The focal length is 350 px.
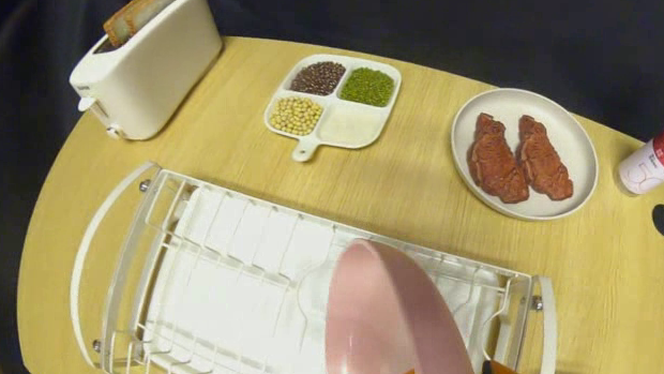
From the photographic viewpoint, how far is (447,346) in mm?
99

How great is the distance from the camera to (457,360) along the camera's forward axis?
95 mm

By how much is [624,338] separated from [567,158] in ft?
0.924

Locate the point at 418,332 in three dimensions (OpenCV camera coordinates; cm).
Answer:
(2.5, 5.4, 10.2)

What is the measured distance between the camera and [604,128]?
1.328 feet

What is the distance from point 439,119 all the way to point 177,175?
0.323 m

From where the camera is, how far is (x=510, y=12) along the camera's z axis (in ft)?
1.257

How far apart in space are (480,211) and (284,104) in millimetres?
293

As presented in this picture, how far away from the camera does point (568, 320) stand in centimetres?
29.2

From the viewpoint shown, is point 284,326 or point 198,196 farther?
point 198,196

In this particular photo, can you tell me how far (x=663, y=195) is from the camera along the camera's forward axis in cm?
33.8

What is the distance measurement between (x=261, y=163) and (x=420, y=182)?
193 mm

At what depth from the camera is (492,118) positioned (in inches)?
16.16

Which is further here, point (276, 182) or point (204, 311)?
point (276, 182)

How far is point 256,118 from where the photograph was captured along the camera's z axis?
462 mm

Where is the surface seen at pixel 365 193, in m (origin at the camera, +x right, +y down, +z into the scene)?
(0.037, 0.008, 0.392)
